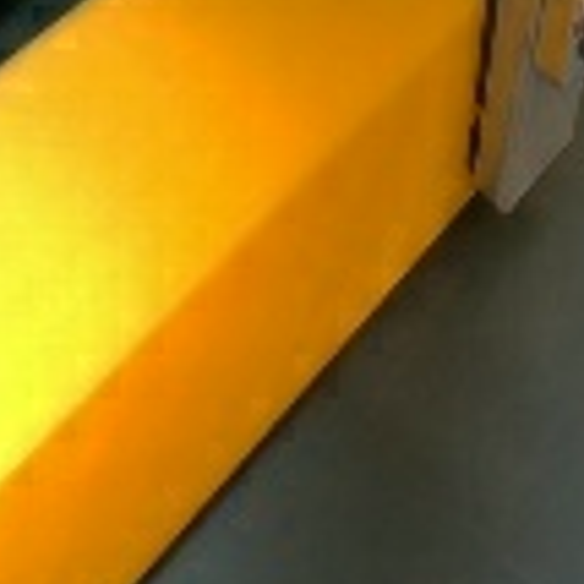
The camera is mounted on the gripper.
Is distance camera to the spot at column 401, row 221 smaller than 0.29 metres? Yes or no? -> Yes.
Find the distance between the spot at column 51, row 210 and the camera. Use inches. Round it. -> 4 inches.
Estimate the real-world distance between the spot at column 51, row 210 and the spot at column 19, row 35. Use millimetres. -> 80 millimetres.
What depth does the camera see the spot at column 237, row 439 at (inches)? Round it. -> 5 inches.
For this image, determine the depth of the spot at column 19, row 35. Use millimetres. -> 168 millimetres.
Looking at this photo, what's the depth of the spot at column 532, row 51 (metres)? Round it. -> 0.11 metres.
